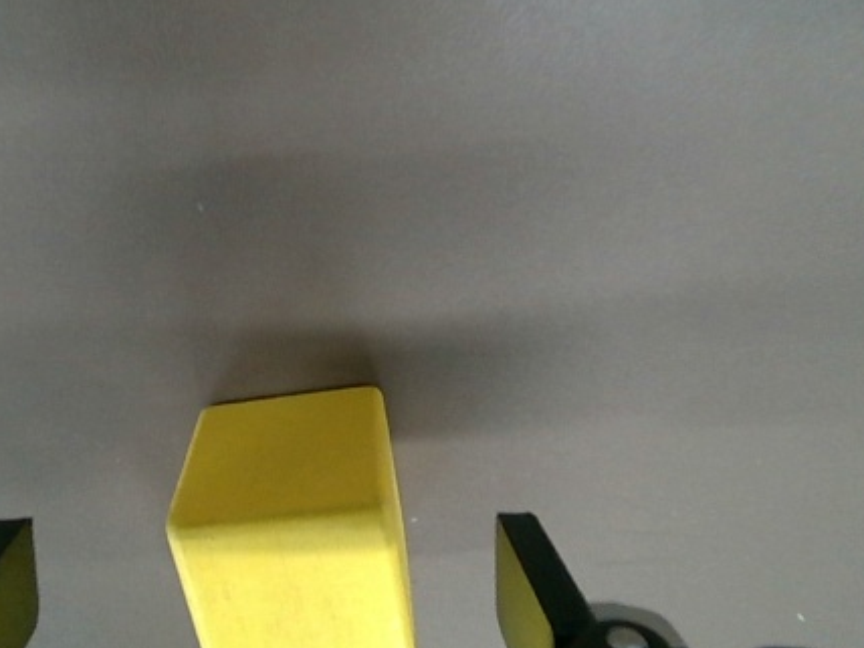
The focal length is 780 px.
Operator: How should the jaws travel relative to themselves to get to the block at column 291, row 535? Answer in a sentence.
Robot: In the tool frame, the block at column 291, row 535 is offset from the fingertips by 0.5 centimetres to the right, 0.2 centimetres down and 0.2 centimetres forward.
